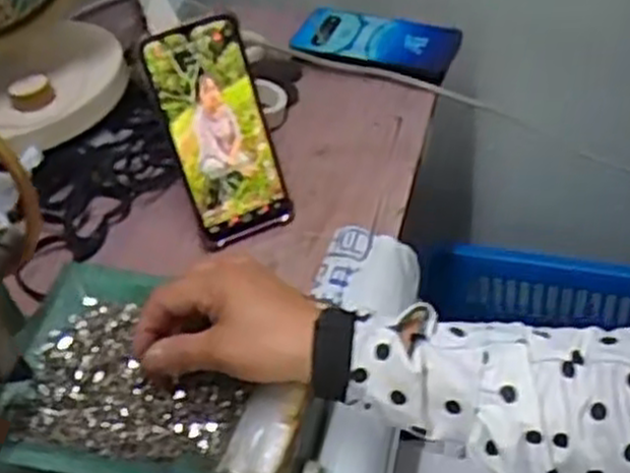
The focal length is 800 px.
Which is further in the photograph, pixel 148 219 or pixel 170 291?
pixel 148 219

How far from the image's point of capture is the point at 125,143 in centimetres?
72.9

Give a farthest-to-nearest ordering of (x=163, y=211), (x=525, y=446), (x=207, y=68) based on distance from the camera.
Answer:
1. (x=163, y=211)
2. (x=207, y=68)
3. (x=525, y=446)

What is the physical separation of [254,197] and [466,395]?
11.19 inches

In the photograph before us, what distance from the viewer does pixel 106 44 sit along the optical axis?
77.7 centimetres

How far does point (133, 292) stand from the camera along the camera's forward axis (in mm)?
532

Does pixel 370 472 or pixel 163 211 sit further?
pixel 163 211

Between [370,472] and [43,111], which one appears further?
[43,111]

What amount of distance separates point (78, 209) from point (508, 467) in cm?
44.5

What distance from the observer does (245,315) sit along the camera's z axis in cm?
43.4

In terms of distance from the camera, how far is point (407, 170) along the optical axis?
2.331 feet

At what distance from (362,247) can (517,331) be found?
222 mm

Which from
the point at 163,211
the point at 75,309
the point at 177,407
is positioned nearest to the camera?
the point at 177,407

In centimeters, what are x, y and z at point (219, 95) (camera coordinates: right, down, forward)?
(-7.2, -10.6, 61.5)

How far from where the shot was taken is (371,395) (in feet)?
1.401

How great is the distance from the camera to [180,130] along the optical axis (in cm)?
61.0

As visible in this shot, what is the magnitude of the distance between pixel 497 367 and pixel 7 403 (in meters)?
0.287

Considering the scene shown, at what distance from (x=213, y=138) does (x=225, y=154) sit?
15mm

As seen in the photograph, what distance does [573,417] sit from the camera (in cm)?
40.4

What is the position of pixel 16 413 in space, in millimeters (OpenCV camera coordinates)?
(-178, 106, 468)

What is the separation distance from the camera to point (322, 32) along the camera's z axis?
83.7 centimetres

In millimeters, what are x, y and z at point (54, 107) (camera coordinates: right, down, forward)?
(-228, -112, 705)

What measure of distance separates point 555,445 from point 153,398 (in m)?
0.232
